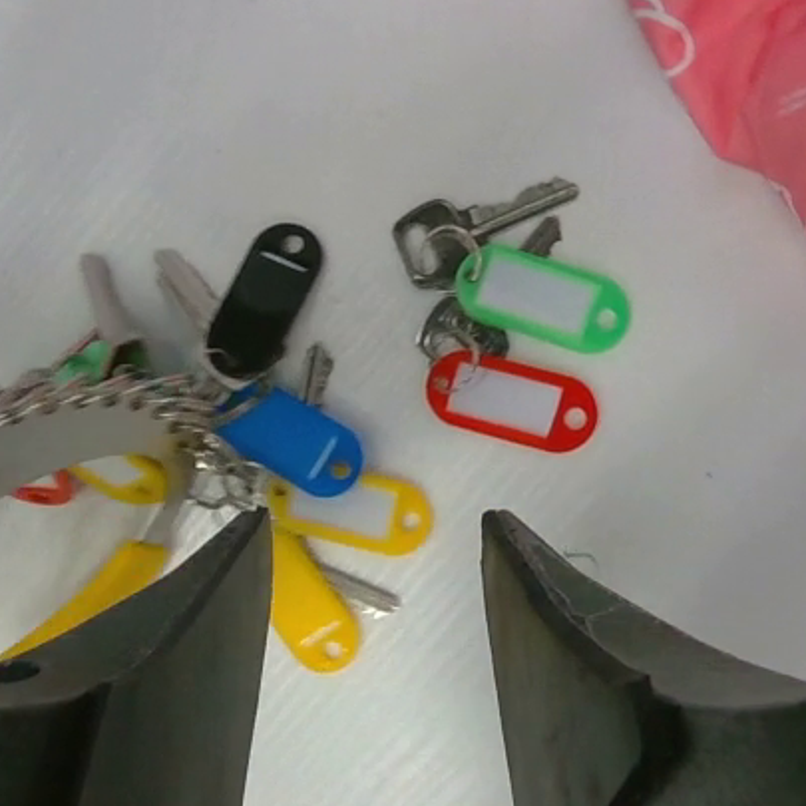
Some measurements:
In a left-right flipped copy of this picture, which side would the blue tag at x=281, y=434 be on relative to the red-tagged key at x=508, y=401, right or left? right
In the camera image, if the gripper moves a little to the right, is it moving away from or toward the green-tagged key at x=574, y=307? toward
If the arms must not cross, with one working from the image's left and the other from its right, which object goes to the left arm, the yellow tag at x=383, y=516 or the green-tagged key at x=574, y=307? the yellow tag
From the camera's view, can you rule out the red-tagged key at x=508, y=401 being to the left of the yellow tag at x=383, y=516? yes
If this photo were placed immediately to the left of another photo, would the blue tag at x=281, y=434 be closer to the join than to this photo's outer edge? no
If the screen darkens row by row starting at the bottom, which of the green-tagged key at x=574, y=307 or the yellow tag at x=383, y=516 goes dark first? the yellow tag
